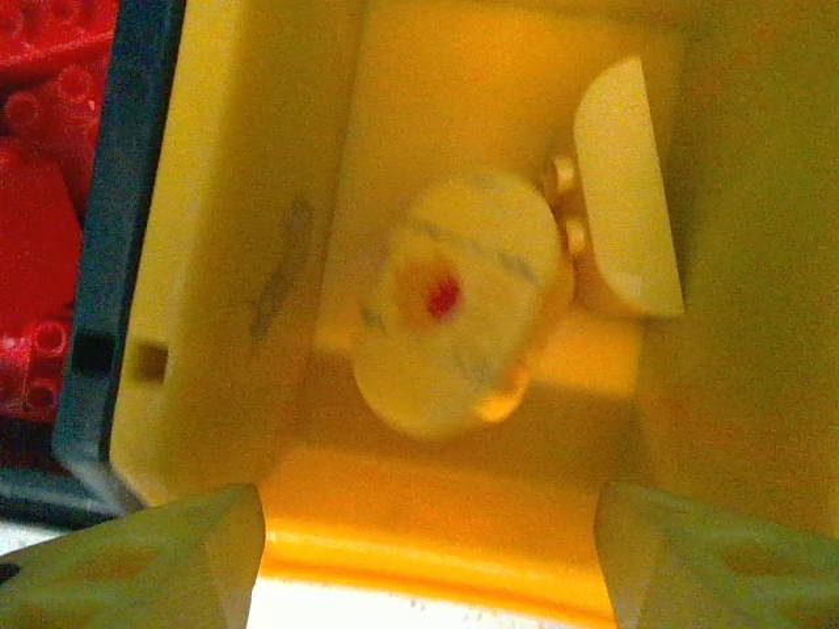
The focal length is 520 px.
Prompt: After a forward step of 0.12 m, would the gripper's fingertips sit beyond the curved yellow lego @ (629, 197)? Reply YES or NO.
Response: YES

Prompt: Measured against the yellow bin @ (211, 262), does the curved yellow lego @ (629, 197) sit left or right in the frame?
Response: right

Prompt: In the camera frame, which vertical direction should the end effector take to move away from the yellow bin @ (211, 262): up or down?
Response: down

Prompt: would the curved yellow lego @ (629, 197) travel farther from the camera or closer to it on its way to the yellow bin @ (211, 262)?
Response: closer

